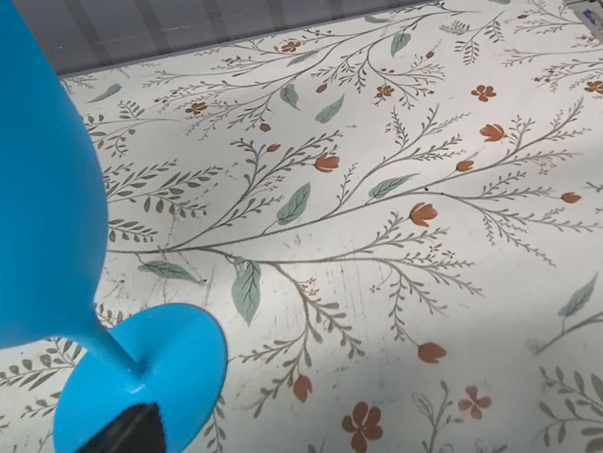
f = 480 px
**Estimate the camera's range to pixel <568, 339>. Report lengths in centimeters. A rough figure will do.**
20 centimeters.

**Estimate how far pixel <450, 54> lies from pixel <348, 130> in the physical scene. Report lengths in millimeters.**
106 millimeters.

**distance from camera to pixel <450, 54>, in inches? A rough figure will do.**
14 inches.

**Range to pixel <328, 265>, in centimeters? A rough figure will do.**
26 centimeters.

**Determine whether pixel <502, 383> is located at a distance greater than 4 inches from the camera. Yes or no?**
Yes.

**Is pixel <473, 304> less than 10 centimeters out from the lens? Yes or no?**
No.

